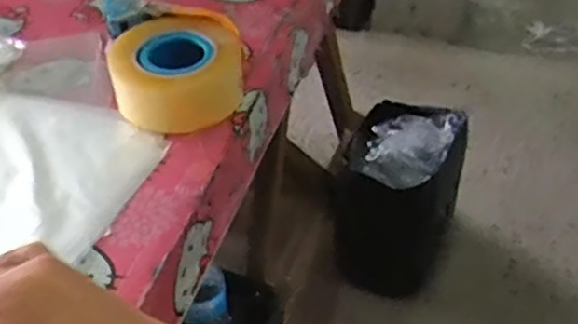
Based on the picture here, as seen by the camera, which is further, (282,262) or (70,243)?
(282,262)

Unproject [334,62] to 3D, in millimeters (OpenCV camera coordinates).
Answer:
(96, -212, 1444)

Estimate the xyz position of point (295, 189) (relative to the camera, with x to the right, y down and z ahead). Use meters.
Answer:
(0.012, 0.055, 1.355)

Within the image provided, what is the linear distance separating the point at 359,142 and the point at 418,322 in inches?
16.58

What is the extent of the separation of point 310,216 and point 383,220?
0.152m

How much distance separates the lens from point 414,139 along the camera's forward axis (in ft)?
4.359

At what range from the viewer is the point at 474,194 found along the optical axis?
1772 mm

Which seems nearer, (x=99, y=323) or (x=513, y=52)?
(x=99, y=323)

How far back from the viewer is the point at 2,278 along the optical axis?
0.862 feet

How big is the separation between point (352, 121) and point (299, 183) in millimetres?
309

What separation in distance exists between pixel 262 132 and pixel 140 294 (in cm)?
26.2

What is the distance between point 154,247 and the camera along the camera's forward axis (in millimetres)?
537

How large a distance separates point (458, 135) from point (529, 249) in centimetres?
33.8

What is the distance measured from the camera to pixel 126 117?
2.113 feet

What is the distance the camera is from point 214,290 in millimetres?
1088

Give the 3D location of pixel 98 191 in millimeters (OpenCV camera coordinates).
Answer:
(-164, 25, 582)

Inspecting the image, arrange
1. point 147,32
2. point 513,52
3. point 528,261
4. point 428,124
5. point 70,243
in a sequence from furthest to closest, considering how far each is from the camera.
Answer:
point 513,52, point 528,261, point 428,124, point 147,32, point 70,243

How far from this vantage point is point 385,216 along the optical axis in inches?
53.81

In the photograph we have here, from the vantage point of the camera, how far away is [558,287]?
1.496 metres

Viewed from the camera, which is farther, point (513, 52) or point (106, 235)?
point (513, 52)

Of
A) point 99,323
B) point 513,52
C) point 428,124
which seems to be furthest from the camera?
point 513,52

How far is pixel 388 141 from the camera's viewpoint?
1346mm

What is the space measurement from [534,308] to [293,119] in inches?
31.63
